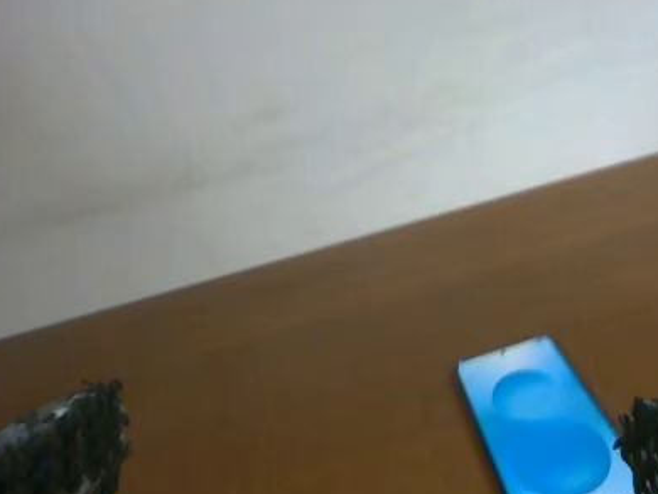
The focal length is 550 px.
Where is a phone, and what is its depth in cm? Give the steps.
Location: (547, 430)
Edge pixels: (496, 467), (608, 422)
Apparent size = sqrt((608 - 496)**2 + (467 - 422)**2) = 121 px
Physical size ~ 7.3 cm
Distance from the camera = focal length * physical size / apparent size = 550 * 7.3 / 121 = 33.2 cm
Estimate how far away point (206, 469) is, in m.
0.391
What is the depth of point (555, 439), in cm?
32.9
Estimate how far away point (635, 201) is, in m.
0.574
